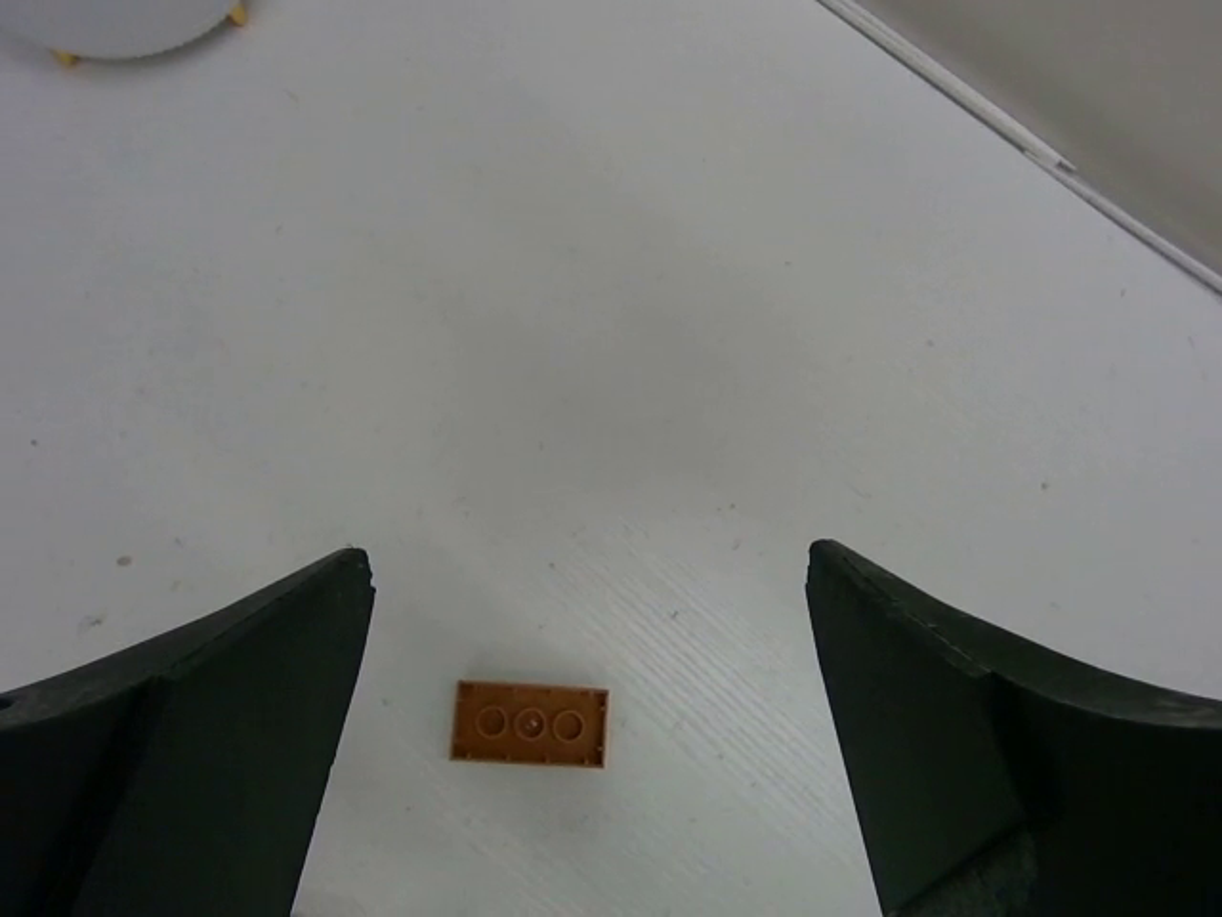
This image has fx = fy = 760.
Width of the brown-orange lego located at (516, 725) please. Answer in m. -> Around 0.031 m.
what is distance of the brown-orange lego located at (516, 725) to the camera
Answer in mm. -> Around 310 mm.
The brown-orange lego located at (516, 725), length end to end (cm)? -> Around 6.2 cm.
